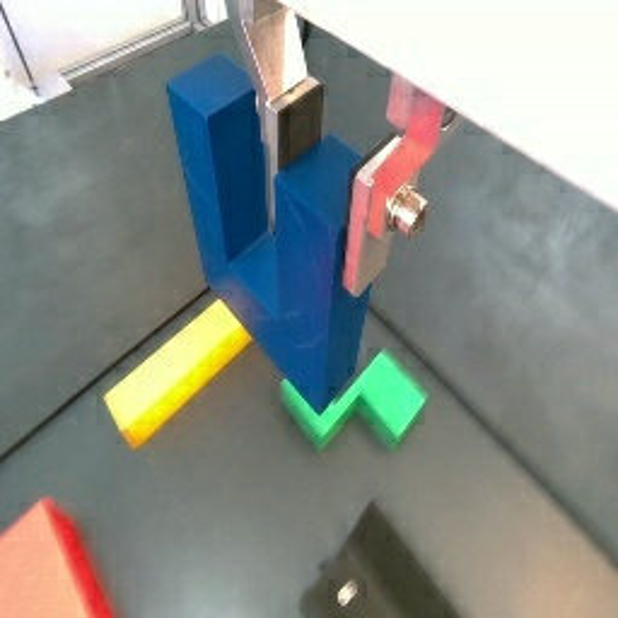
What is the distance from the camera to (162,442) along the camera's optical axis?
15.23 inches

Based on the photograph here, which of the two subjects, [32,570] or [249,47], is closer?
[249,47]

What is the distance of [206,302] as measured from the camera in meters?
0.473

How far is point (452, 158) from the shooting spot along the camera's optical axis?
17.79 inches

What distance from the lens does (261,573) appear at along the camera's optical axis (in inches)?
13.17

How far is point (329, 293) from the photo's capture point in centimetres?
14.7

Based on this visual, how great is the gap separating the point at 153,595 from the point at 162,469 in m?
0.084

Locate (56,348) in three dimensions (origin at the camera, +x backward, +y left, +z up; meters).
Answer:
(-0.390, 0.255, -0.029)

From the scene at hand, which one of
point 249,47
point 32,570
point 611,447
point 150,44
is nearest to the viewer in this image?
point 249,47

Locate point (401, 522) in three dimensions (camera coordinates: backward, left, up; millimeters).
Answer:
(-357, -95, -150)

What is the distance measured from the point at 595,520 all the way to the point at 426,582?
183 mm

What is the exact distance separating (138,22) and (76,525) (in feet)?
2.579

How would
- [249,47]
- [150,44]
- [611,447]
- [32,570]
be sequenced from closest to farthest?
[249,47], [32,570], [611,447], [150,44]

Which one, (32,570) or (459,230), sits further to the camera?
(459,230)

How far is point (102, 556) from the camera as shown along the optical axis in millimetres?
337

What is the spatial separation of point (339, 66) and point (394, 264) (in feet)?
0.726

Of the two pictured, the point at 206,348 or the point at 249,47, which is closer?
the point at 249,47

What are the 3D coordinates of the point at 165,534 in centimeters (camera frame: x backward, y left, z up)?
(-34.7, 12.6, -15.5)

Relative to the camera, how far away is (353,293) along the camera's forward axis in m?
0.140

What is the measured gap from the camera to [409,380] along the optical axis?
394 millimetres

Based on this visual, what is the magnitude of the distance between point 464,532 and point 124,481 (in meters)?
0.330

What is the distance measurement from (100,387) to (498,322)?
436 millimetres

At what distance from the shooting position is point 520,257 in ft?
1.333
